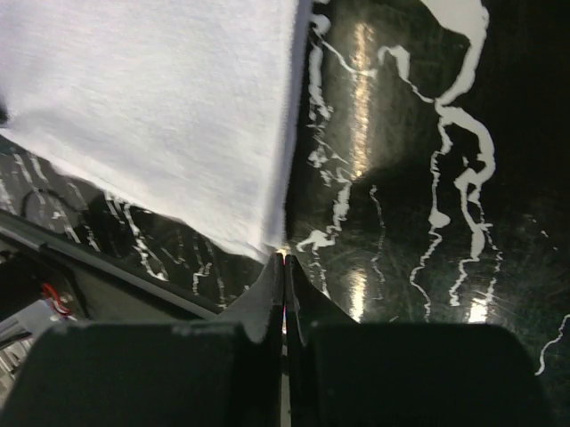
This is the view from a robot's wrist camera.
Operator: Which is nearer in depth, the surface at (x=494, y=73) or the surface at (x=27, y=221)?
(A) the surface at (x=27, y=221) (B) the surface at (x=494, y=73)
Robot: B
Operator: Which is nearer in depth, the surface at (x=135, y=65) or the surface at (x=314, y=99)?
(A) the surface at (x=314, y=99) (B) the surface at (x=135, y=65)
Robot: A
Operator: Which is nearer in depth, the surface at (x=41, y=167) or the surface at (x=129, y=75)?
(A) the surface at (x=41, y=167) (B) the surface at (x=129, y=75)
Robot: B
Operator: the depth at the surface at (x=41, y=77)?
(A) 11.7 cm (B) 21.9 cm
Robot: B
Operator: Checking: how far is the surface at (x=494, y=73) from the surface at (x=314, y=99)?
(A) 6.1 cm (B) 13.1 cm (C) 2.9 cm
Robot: A
